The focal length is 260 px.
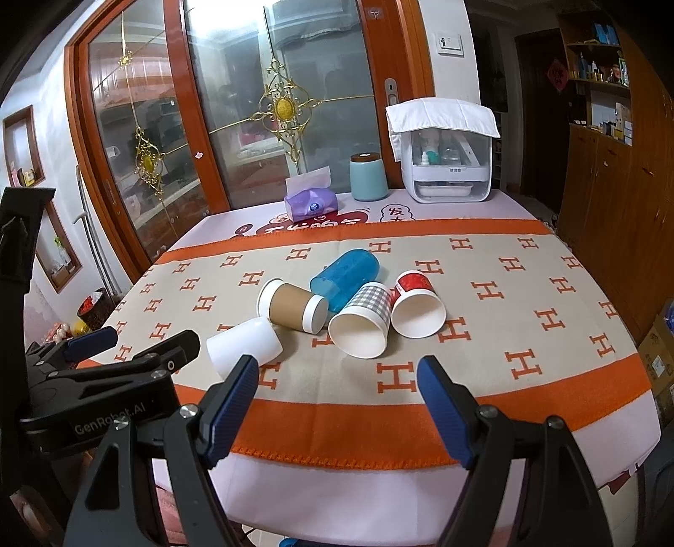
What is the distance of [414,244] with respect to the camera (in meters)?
0.503

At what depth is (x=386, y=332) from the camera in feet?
0.946

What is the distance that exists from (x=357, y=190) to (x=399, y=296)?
50.2cm

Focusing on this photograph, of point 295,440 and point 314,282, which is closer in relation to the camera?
point 295,440

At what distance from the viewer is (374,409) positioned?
25.9 centimetres

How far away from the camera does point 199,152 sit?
2.457 ft

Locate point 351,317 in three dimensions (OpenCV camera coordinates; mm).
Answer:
(16, 32, 301)

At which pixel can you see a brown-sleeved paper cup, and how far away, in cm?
(292, 306), 33.2 cm

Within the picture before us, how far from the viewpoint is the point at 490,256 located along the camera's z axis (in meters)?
0.434

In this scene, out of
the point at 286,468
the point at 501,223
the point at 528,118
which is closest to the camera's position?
the point at 286,468

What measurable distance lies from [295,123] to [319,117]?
79mm

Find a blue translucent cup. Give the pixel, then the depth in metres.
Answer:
(346,279), 0.362 metres

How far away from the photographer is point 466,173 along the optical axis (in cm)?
57.2

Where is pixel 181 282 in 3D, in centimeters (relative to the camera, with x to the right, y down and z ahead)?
(-37.6, -1.6, 53.8)

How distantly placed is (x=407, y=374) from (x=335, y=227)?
0.421 m

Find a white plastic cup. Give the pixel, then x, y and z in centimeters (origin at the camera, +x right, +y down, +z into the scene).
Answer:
(247,343), at (-11.2, 6.7, 30.0)

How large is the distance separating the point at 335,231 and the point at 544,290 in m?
0.468

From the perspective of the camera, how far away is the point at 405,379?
0.283 metres

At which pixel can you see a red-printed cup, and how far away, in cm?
[415, 304], 31.3 cm

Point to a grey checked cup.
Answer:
[362,322]

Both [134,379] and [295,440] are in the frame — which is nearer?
[134,379]

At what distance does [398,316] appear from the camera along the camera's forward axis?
0.318 metres
